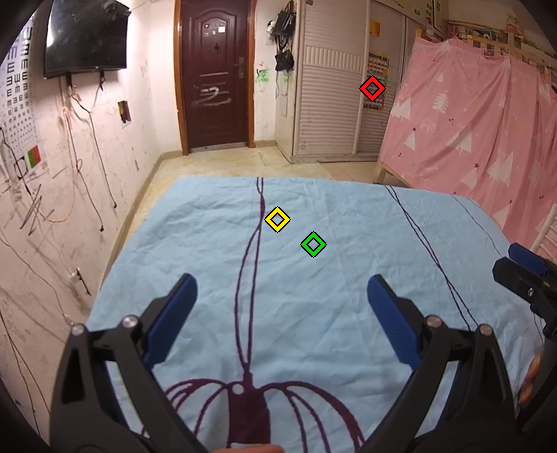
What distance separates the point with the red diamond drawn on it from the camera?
189 centimeters.
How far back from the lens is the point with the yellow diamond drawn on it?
25 centimeters.
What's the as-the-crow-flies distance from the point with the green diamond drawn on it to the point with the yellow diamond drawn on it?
5 centimeters.
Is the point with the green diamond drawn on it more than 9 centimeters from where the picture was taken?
Yes.
